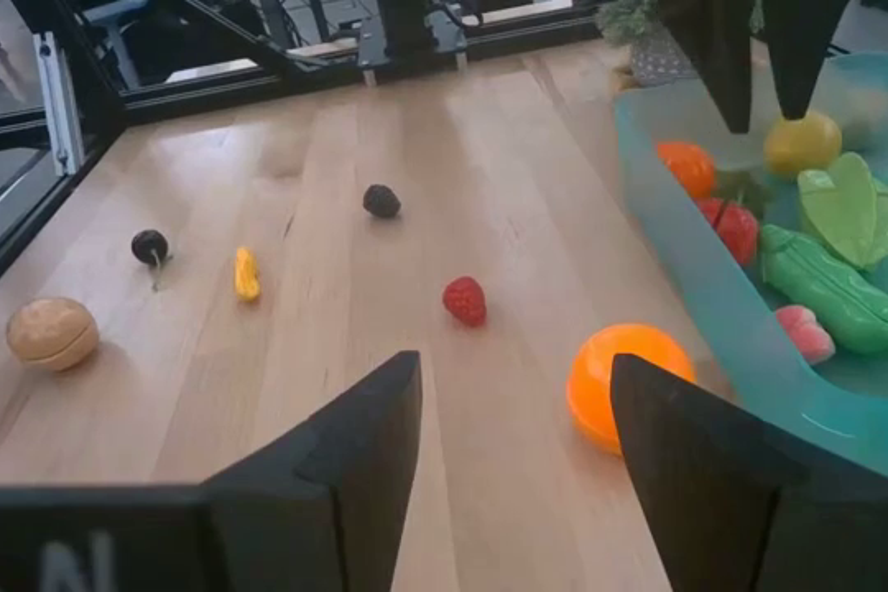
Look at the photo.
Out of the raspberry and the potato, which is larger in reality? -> the potato
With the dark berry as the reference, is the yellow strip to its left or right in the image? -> left
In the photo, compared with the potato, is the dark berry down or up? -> up
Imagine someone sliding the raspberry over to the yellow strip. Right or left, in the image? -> left
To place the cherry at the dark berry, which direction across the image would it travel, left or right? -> right
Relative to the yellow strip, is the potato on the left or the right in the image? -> left
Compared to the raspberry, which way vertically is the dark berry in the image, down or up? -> up
